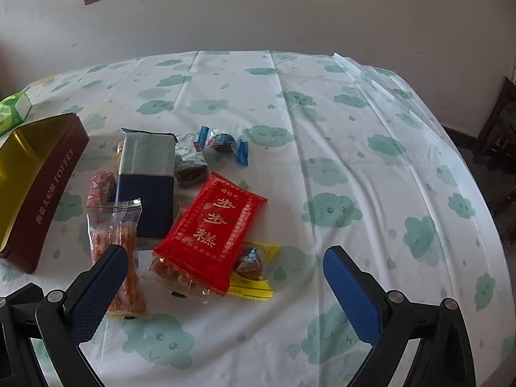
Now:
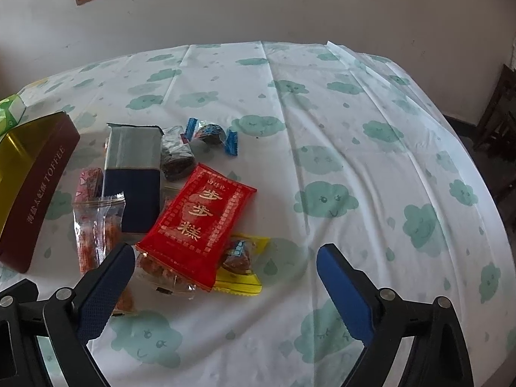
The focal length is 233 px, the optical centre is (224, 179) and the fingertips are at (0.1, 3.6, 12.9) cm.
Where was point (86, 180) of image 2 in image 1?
[99, 184]
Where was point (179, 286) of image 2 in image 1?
[193, 290]
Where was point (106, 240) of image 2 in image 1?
[122, 245]
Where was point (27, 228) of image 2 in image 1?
[35, 228]
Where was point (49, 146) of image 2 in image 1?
[59, 147]
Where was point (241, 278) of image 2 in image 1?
[253, 284]
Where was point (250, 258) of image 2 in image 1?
[262, 264]
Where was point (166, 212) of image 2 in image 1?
[182, 219]
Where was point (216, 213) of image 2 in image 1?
[229, 221]
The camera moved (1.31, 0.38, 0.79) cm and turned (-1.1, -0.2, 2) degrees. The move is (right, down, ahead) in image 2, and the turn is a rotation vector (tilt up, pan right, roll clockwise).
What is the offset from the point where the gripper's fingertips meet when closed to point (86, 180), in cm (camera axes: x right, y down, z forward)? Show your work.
Match in image 1: (99, 184)
Lens distortion: too large to triangulate
Depth by eye: about 21.2 cm
Right of the camera: about -14.4 cm
Down from the camera: about 0.2 cm
From the fingertips = (right, down, depth) - fingertips = (-14.4, 0.2, 21.2) - (0.1, 3.6, 12.9) = (-14.5, -3.4, 8.3) cm
Between the fingers? no
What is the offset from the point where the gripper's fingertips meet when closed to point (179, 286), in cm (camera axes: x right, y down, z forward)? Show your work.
Match in image 1: (193, 290)
Lens distortion: too large to triangulate
Depth by eye: about 15.4 cm
Right of the camera: about -3.3 cm
Down from the camera: about 7.8 cm
From the fingertips = (right, down, depth) - fingertips = (-3.3, 7.8, 15.4) - (0.1, 3.6, 12.9) = (-3.4, 4.2, 2.5) cm
Between the fingers? no
